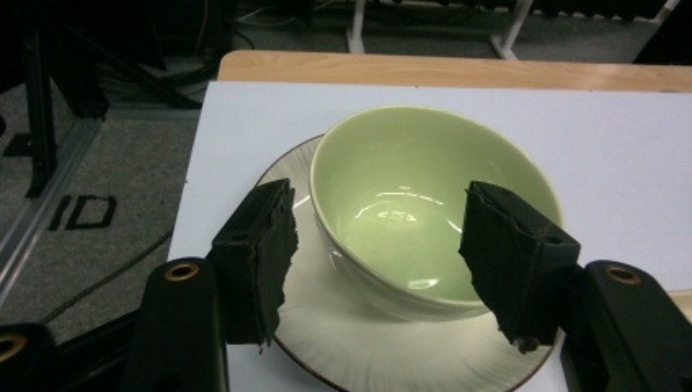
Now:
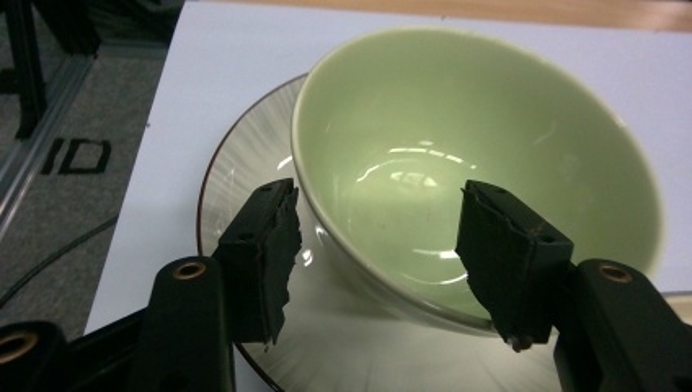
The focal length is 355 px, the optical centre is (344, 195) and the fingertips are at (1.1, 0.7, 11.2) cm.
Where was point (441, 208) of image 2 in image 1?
[420, 237]
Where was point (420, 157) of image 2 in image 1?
[400, 199]
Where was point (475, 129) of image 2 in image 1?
[440, 176]
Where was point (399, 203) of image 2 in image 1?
[387, 234]
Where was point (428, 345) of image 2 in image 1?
[416, 340]
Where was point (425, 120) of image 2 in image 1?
[404, 170]
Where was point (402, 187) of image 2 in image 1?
[388, 222]
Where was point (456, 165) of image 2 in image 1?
[428, 203]
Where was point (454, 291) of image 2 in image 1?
[441, 292]
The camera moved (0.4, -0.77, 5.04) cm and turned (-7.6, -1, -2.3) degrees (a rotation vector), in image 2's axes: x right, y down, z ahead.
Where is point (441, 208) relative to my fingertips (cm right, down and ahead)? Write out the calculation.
Match in image 1: (420, 237)
Lens distortion: small
With the camera's turn undone = (420, 237) rotated by (7.6, 1, 2.3) degrees = (425, 193)
Disparity in x = 425 - 441 = -16 px
Pixels from centre = 425 - 344 = 81 px
Depth = (focal length · move right - pixels from centre · move ahead) / disparity = (355 · 0.4 - 81 · 5.04) / (-16) = (142 - 408.24) / (-16) = -266.24 / (-16) = 16.6 cm
Right of the camera = (x - centre x) · depth / focal length = (441 - 344) · 16.6 / 355 = 4.5 cm
Down from the camera = (y - centre y) · depth / focal length = (208 - 195) · 16.6 / 355 = 0.6 cm
From the fingertips = (right, down, depth) - fingertips = (4.5, 0.6, 16.6) - (1.1, 0.7, 11.2) = (3.4, -0.1, 5.4) cm
Would closing now pinch that exact spot? no
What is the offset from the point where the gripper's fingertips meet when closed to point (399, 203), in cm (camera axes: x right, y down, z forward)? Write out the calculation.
Match in image 1: (387, 234)
Lens distortion: small
With the camera's turn undone = (387, 234) rotated by (7.6, 1, 2.3) degrees = (392, 189)
Disparity in y = 189 - 203 = -14 px
Pixels from centre = 189 - 195 = -6 px
Depth = (focal length · move down - pixels from centre · move ahead) / disparity = (355 · (-0.77) - (-6) · 5.04) / (-14) = (-273.35 - (-30.24)) / (-14) = -243.11 / (-14) = 17.4 cm
Right of the camera = (x - centre x) · depth / focal length = (399 - 344) · 17.4 / 355 = 2.7 cm
Down from the camera = (y - centre y) · depth / focal length = (203 - 195) · 17.4 / 355 = 0.4 cm
From the fingertips = (right, down, depth) - fingertips = (2.7, 0.4, 17.4) - (1.1, 0.7, 11.2) = (1.6, -0.3, 6.2) cm
Would closing now pinch that exact spot? no
